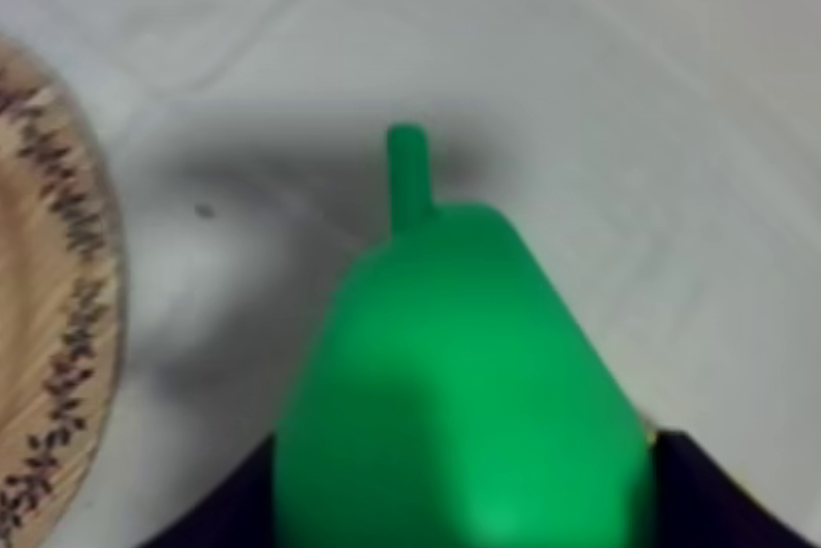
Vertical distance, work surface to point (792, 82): 3.0 centimetres
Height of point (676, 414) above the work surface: 0.0 centimetres
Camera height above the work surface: 37.0 centimetres
